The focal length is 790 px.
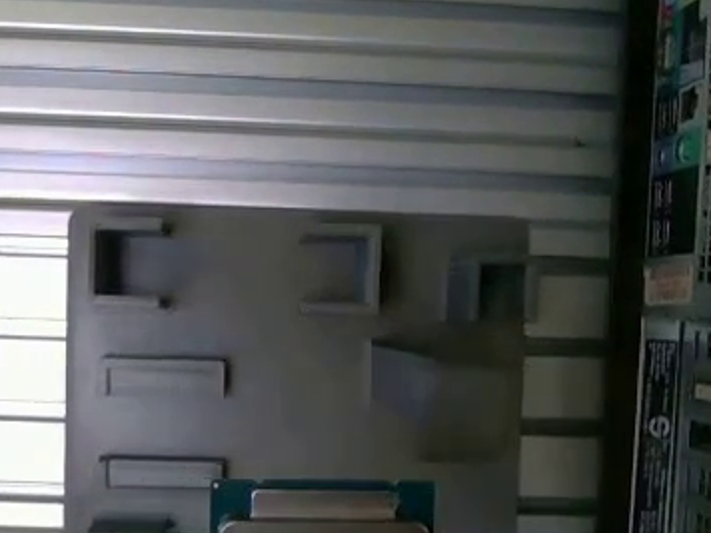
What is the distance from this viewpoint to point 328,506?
15.8cm

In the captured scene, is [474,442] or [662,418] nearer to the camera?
[474,442]

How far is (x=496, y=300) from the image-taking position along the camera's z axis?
36.9 centimetres

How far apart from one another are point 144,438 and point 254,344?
68mm

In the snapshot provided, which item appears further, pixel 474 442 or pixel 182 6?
pixel 182 6

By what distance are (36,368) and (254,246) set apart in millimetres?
119

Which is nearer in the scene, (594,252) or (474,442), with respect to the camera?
(474,442)

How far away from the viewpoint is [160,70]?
0.375 metres

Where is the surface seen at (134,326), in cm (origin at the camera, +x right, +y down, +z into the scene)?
(-10.3, 2.8, 36.0)

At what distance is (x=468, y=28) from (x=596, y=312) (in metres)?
0.150

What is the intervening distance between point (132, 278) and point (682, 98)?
0.255m

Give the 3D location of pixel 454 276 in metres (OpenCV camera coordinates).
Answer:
(0.044, 0.005, 0.372)

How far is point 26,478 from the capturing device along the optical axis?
1.171 ft

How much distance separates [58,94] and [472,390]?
0.808 feet

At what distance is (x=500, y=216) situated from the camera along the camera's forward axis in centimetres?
39.2

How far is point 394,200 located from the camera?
38.7 centimetres

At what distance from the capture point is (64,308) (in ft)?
1.188

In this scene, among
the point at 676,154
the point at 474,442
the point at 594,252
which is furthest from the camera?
the point at 594,252

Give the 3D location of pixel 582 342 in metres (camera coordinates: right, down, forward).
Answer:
(0.109, 0.038, 0.398)

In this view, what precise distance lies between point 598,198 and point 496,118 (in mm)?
63

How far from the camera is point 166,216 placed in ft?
1.206

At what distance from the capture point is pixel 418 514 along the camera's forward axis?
0.165 metres

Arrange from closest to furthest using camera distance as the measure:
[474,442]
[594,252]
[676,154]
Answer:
[474,442] → [676,154] → [594,252]
